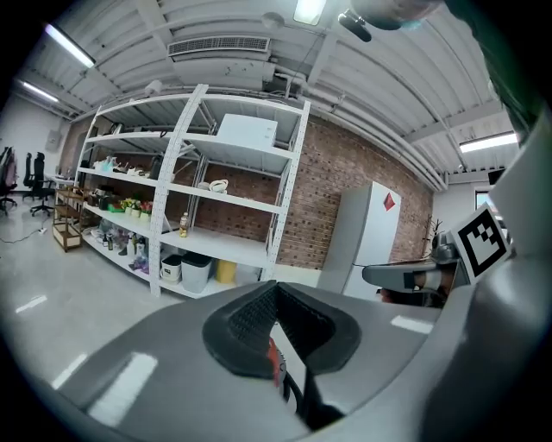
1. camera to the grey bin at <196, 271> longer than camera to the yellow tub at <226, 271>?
No.
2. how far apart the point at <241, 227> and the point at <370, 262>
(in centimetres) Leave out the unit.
147.9
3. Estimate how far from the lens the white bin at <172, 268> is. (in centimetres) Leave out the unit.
84.9
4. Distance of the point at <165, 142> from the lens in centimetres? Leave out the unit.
89.0
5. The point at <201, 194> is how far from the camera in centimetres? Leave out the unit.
84.6
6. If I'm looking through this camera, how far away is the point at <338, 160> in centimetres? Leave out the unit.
163.5
